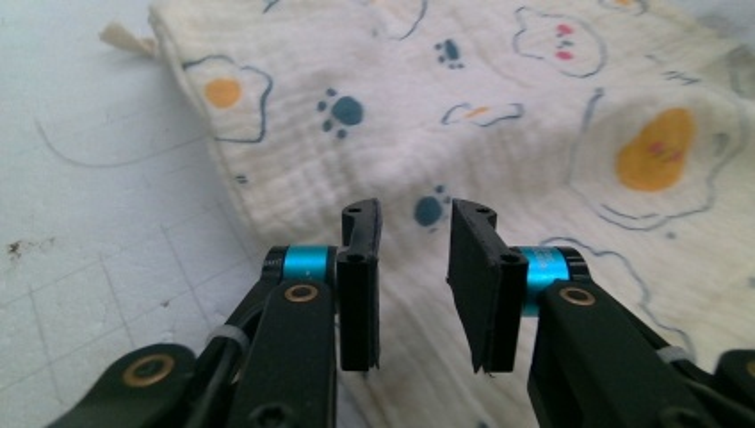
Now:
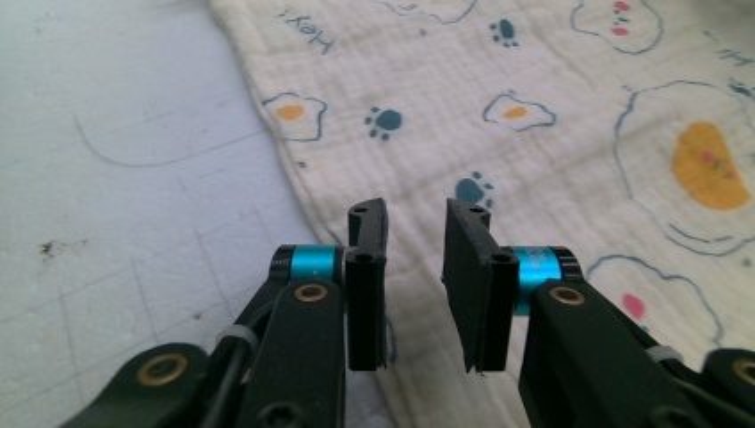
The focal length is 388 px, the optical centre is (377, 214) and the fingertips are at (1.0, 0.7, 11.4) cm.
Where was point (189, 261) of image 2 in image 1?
[156, 253]
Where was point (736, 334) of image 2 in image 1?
[660, 297]
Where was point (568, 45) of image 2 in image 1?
[514, 68]
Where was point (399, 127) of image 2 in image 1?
[359, 123]
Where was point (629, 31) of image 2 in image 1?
[573, 55]
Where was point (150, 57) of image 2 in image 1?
[109, 61]
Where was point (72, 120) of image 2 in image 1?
[33, 124]
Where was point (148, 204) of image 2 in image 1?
[114, 202]
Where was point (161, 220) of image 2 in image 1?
[127, 216]
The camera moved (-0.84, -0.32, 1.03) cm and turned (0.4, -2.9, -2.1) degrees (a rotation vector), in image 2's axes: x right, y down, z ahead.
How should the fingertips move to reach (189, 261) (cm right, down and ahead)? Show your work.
Match in image 1: (156, 253)
Lens distortion: small
Without the rotation = (156, 253) rotated by (-0.4, 2.9, 2.1) degrees = (180, 247)
Shift in y = 247 - 261 = -14 px
Pixels from centre = 247 - 214 = 33 px
Depth = (focal length * move down - pixels from centre * move ahead) / shift = (388 * (-0.32) - 33 * 1.03) / (-14) = (-124.16 - 33.99) / (-14) = -158.15 / (-14) = 11.3 cm
Right of the camera = (x - centre x) * depth / focal length = (189 - 377) * 11.3 / 388 = -5.5 cm
Down from the camera = (y - centre y) * depth / focal length = (261 - 214) * 11.3 / 388 = 1.4 cm
Offset = (right, down, depth) - fingertips = (-5.5, 1.4, 11.3) - (1.0, 0.7, 11.4) = (-6.5, 0.7, -0.1) cm
Between the fingers? no
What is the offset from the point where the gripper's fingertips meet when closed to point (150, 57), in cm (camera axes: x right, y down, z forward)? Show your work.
Match in image 1: (109, 61)
Lens distortion: small
Without the rotation = (109, 61) rotated by (-0.4, 2.9, 2.1) degrees = (143, 60)
Shift in x = 143 - 150 = -7 px, too small to triangulate
Depth: about 16.3 cm
Right of the camera: about -9.7 cm
Down from the camera: about -6.6 cm
Offset = (right, down, depth) - fingertips = (-9.7, -6.6, 16.3) - (1.0, 0.7, 11.4) = (-10.7, -7.3, 4.9) cm
Between the fingers? no
